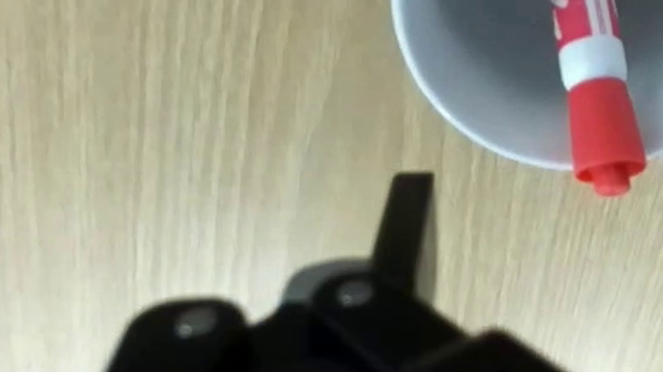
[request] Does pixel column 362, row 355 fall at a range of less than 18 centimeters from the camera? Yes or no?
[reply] Yes
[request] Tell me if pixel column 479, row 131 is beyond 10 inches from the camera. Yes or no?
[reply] No
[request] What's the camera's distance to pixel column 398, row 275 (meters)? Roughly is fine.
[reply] About 0.13 meters
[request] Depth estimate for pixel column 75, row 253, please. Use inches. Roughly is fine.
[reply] About 15 inches
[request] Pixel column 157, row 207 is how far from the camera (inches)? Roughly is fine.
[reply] About 15 inches
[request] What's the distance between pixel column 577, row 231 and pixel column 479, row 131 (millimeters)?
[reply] About 142 millimeters
